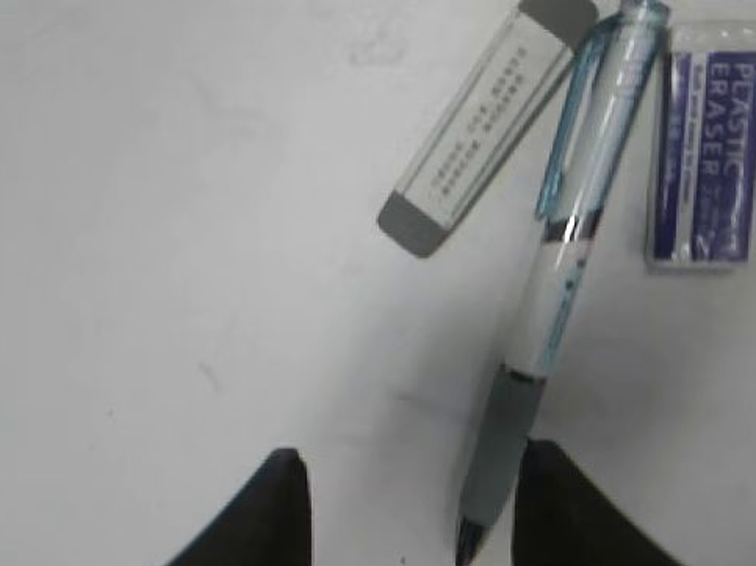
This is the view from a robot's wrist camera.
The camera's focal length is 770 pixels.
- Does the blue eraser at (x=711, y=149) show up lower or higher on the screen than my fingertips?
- higher
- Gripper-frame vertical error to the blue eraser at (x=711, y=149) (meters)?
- 0.044 metres up
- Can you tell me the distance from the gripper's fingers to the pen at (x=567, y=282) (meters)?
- 0.076 metres
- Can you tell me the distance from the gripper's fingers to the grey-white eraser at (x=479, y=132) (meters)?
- 0.084 metres
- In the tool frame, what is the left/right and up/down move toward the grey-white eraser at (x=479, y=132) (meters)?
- 0.016 metres right / 0.047 metres up
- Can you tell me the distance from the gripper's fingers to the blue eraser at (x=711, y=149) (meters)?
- 0.099 metres
